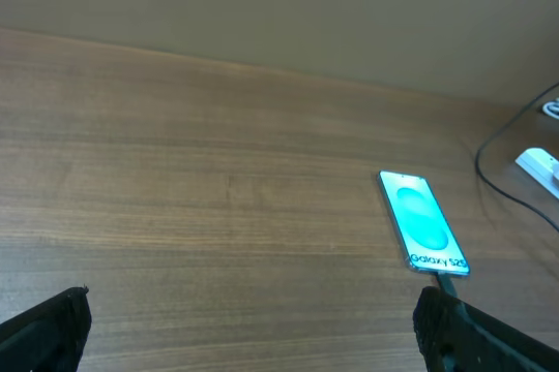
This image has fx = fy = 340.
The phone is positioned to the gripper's right.
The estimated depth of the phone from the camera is 367 mm.
